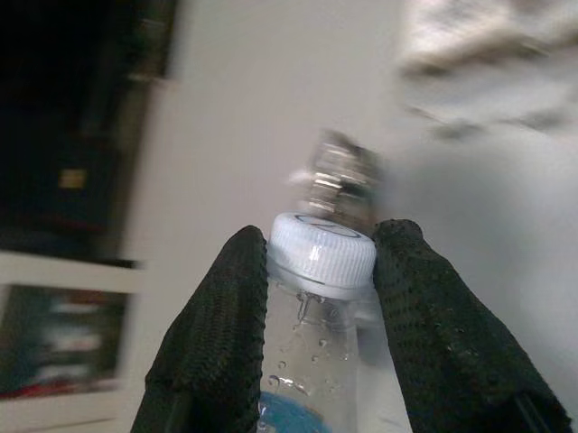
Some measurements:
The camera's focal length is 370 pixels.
Q: What's the distance from my viewpoint to the point at column 461, row 69?
A. 0.093 m
B. 0.172 m
C. 0.050 m
A: B
Q: Distance of the point at column 459, row 148 from the lens?
A. 0.588 m
B. 0.326 m
C. 0.180 m
A: C
Q: Say the depth of the point at column 421, row 92.
A. 0.087 m
B. 0.840 m
C. 0.186 m
D. 0.395 m
A: C
Q: how far away is the point at column 283, row 244 from the camera in this shot
A. 0.045 m
B. 0.094 m
A: B
Q: From where this photo was taken, how far away is the point at column 296, row 228?
A. 0.066 m
B. 0.095 m
C. 0.046 m
A: B
Q: Report the depth value at the point at column 401, row 234.
A. 0.089 m
B. 0.061 m
C. 0.188 m
D. 0.129 m
A: A
Q: Please tell me the depth of the point at column 265, row 242 as seen from the camera.
A. 0.155 m
B. 0.099 m
A: B
Q: If you stretched a string from the point at column 461, row 69 straight to the point at column 296, row 228, how long would it be?
A. 0.133 m
B. 0.072 m
A: A
